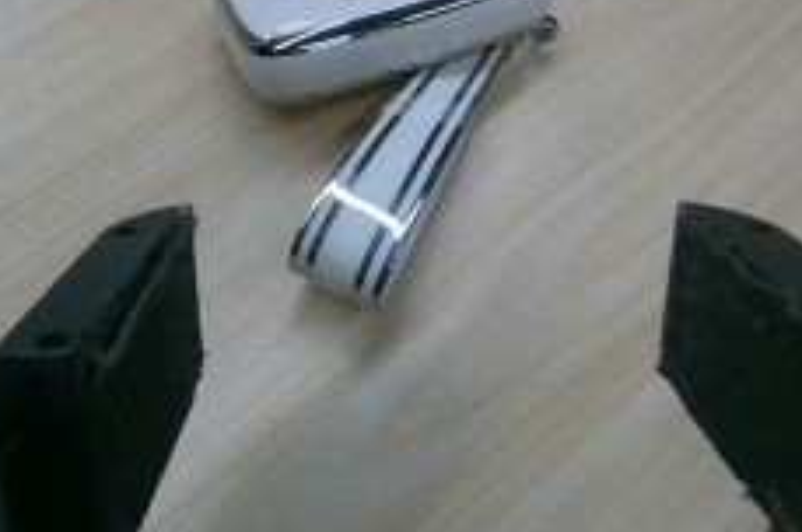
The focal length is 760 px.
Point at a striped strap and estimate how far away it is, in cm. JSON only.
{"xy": [404, 176], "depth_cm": 13.6}
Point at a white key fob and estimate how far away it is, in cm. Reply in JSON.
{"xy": [386, 5], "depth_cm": 14.9}
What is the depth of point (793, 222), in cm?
15.8
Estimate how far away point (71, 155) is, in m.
0.16
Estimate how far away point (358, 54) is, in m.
0.15
